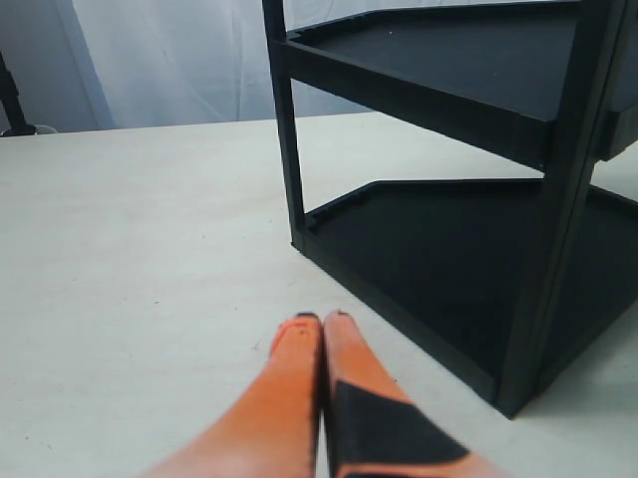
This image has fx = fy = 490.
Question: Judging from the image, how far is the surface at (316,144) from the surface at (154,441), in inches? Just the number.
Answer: 16.5

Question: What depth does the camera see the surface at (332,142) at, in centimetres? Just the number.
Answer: 63.4

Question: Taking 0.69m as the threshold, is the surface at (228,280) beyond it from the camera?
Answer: Nope

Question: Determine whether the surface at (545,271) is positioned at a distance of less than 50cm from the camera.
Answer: Yep

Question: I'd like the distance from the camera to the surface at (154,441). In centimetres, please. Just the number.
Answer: 29.0

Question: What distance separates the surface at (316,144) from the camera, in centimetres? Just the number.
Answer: 63.2

